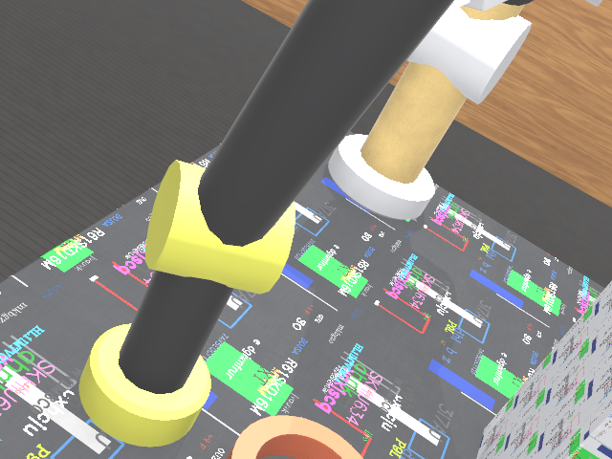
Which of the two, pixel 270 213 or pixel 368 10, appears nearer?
pixel 368 10

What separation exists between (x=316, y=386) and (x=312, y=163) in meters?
0.289

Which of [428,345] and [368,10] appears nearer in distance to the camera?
[368,10]

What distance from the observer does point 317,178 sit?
2.909 ft

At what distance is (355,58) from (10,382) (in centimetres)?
32.0

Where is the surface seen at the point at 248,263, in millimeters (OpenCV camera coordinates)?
(-32, 19, 429)

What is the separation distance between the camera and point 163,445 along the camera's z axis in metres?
0.502

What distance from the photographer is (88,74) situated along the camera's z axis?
2.722m

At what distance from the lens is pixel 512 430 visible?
0.583 metres

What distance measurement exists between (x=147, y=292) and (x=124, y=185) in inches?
74.21

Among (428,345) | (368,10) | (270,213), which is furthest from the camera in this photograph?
(428,345)

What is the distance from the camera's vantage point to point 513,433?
57.7cm

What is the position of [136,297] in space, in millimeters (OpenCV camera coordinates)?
(-131, 53, 605)

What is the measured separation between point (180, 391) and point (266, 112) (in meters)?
0.225

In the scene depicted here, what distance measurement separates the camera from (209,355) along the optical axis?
59.1cm

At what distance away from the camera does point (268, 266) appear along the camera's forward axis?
17.06 inches

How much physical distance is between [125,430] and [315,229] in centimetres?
35.8

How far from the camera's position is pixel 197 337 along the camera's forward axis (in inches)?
18.50

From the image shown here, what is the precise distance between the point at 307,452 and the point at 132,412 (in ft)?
0.437

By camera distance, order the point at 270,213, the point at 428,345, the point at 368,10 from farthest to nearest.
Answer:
the point at 428,345
the point at 270,213
the point at 368,10

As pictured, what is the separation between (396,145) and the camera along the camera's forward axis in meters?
0.860

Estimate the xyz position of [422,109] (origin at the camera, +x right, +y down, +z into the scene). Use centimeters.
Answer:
(12.2, -12.6, 83.5)
